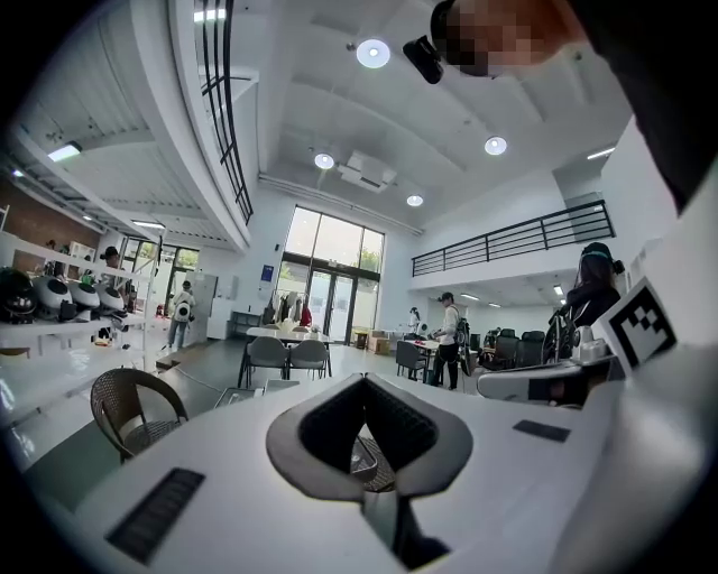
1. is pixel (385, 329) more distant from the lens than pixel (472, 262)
yes
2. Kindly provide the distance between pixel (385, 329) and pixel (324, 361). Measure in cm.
408 centimetres
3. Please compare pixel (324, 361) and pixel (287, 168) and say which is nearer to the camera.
pixel (324, 361)
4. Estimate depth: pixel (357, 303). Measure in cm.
606 centimetres
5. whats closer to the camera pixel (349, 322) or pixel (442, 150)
pixel (442, 150)
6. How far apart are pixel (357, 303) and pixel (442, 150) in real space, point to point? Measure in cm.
560 centimetres
